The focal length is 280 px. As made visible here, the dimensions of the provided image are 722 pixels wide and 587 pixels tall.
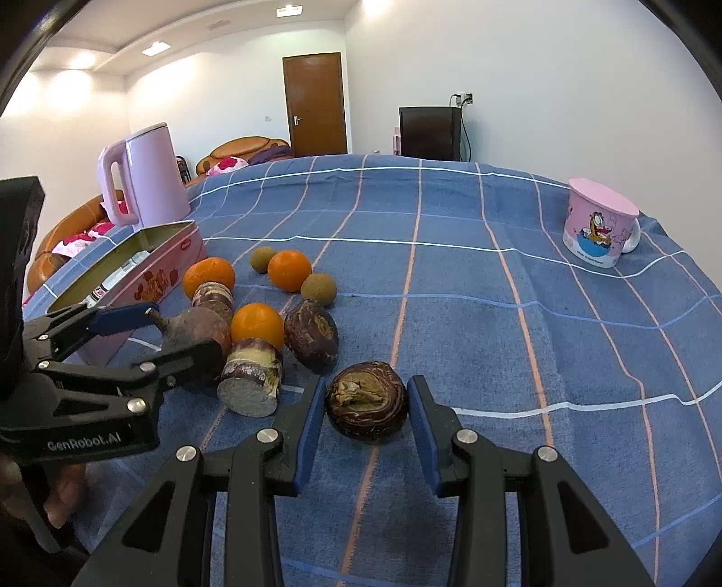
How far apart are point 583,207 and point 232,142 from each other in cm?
416.9

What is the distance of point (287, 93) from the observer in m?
3.04

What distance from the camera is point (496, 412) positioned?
0.413 feet

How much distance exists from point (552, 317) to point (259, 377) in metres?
0.20

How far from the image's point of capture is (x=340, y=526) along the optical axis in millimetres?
90

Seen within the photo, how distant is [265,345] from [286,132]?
4371 mm

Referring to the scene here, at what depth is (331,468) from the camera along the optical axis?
112 mm

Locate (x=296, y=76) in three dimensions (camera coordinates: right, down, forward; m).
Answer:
(-0.993, -3.444, 2.911)

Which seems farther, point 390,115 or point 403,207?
point 390,115

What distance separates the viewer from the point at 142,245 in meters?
0.31

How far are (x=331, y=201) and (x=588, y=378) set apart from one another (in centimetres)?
37.4

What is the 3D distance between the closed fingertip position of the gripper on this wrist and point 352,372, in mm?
17

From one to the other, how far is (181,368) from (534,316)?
0.22 m

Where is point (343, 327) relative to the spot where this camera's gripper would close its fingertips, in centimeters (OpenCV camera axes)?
(-1.5, -2.5, 5.6)

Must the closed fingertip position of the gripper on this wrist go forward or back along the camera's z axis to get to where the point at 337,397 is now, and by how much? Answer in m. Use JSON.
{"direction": "back", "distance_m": 0.022}

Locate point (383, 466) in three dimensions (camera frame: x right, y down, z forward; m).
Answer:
(0.009, 0.070, 0.111)

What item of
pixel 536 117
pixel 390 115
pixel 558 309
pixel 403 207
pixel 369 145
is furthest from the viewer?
pixel 369 145

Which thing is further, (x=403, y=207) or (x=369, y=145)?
(x=369, y=145)

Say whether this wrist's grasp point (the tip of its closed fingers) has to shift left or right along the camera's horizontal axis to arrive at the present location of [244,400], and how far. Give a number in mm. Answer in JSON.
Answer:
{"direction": "left", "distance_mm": 62}

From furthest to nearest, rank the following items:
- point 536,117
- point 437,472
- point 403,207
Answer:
point 536,117
point 403,207
point 437,472

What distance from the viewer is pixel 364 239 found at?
288 millimetres

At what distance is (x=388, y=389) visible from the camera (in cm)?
11.2

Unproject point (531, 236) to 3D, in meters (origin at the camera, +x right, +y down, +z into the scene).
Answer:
(0.207, -0.092, 0.289)

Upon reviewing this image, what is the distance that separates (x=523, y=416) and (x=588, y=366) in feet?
0.24

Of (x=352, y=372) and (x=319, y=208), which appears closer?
(x=352, y=372)

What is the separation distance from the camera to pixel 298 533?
0.285 feet

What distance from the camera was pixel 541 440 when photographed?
10.7cm
